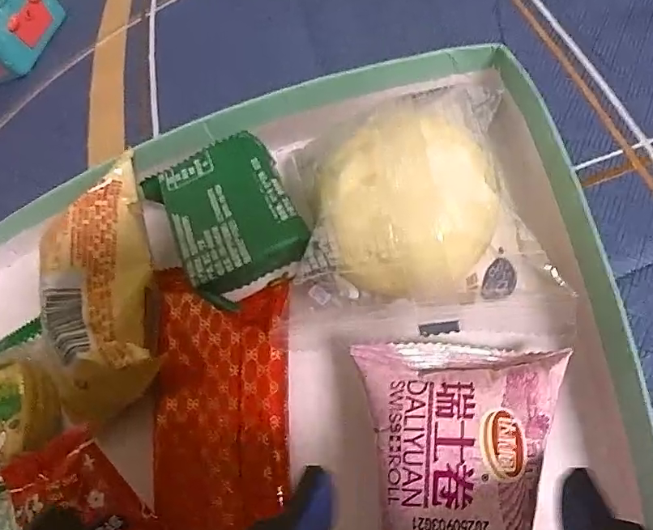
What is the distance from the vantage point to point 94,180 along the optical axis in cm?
20.8

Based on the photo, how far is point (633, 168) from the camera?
0.17 m

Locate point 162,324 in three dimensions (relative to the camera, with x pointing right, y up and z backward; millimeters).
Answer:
(-63, -20, -183)

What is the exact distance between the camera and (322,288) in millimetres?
152

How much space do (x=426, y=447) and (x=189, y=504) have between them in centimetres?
9.2

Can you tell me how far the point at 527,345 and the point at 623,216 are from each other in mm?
67

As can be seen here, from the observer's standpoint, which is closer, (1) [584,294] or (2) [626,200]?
(1) [584,294]

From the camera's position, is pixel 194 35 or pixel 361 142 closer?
pixel 361 142

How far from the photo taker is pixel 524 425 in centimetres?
11.5

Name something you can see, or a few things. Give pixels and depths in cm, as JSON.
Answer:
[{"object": "pink Swiss roll packet", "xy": [462, 504], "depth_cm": 10.9}, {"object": "dark green foil packet", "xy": [227, 213], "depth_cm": 16.4}, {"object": "red patterned flat packet", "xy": [219, 407], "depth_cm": 16.4}, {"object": "orange-and-cream pastry bag", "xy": [97, 277], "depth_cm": 17.9}]

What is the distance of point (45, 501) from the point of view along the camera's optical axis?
0.13m

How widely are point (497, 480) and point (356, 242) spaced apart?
7.3 cm

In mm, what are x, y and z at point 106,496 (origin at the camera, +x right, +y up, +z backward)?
(-75, -69, -138)

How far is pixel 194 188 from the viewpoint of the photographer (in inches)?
6.93

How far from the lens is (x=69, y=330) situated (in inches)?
6.35

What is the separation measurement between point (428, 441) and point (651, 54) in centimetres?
20.6

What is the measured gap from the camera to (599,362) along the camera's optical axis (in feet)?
0.44
